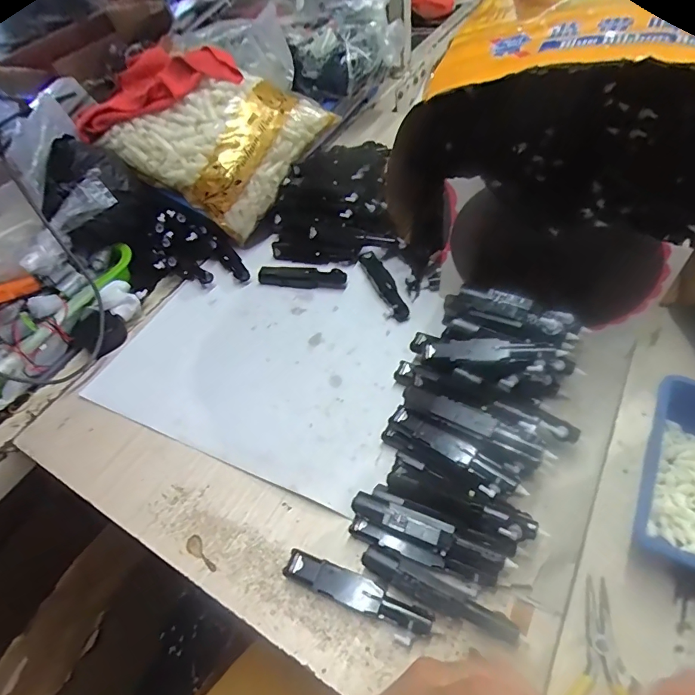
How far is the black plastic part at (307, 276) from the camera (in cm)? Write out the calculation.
Edges: (257, 276), (347, 280)
Physical size ≈ 12.3 cm
Size in the image = √((347 − 257)² + (280 − 276)²) = 90 px
Focal length ≈ 430 px
Depth = focal length × physical size ÷ size in the image = 430 × 12.3 ÷ 90 = 58.8 cm
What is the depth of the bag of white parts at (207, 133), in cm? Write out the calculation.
Edges: (122, 71), (284, 179)
Physical size ≈ 27.9 cm
Size in the image = √((284 − 122)² + (179 − 71)²) = 195 px
Depth = focal length × physical size ÷ size in the image = 430 × 27.9 ÷ 195 = 61.5 cm
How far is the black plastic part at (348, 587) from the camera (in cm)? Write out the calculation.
Edges: (288, 560), (431, 628)
Physical size ≈ 12.7 cm
Size in the image = √((431 − 288)² + (628 − 560)²) = 158 px
Depth = focal length × physical size ÷ size in the image = 430 × 12.7 ÷ 158 = 34.6 cm
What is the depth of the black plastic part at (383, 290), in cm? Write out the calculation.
Edges: (364, 252), (406, 320)
Physical size ≈ 10.3 cm
Size in the image = √((406 − 364)² + (320 − 252)²) = 80 px
Depth = focal length × physical size ÷ size in the image = 430 × 10.3 ÷ 80 = 55.4 cm
